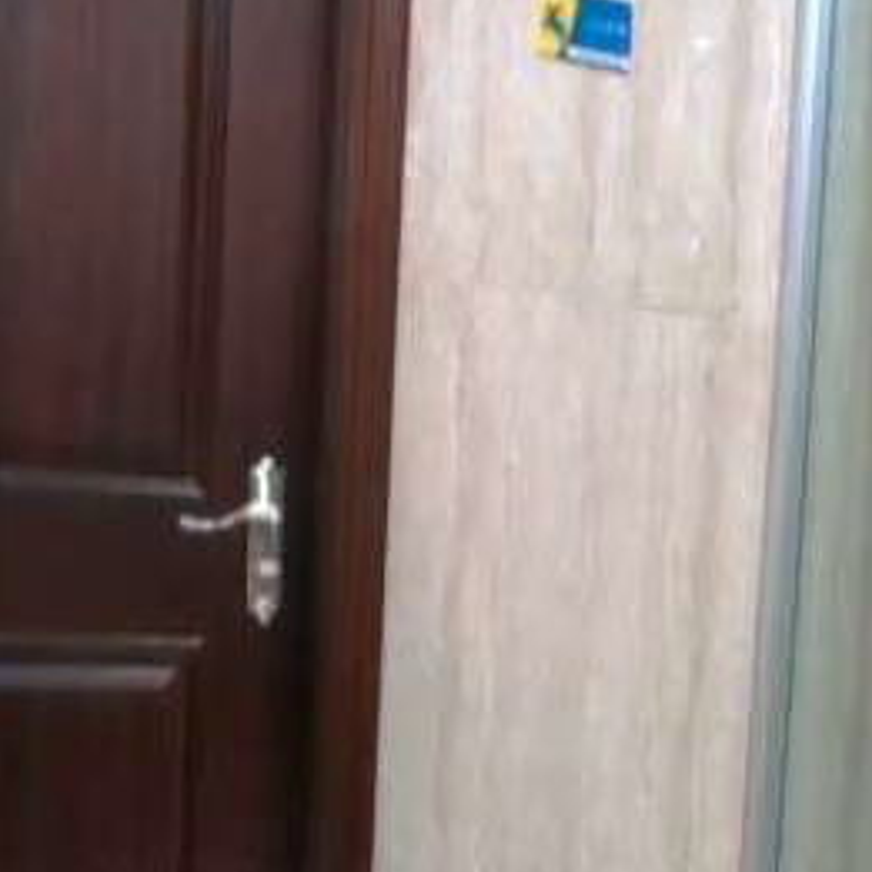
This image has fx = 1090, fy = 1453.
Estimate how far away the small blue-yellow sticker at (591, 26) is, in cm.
135.7
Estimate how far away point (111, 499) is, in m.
1.265
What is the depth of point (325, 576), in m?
1.242
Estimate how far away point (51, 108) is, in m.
1.223
